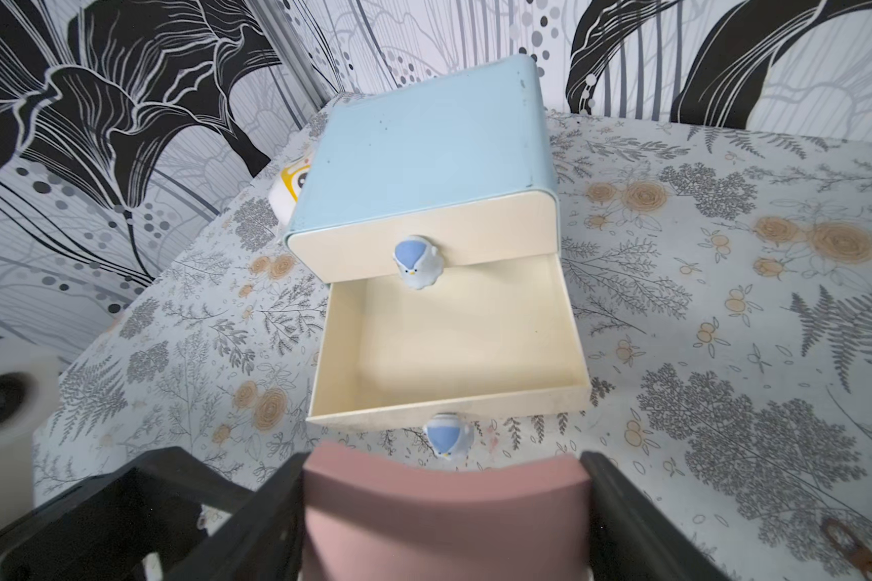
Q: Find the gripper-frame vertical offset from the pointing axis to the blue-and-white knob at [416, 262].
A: up 0.2 inches
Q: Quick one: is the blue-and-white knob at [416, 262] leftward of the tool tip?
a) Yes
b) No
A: a)
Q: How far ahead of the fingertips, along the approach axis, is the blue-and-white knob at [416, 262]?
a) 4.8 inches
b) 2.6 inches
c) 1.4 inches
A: a)
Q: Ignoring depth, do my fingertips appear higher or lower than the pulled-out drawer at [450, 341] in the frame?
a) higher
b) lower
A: b)
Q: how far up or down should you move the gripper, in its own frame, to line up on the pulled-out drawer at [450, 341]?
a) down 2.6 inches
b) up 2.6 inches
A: a)
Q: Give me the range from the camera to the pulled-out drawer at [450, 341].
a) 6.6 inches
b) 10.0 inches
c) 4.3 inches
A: b)
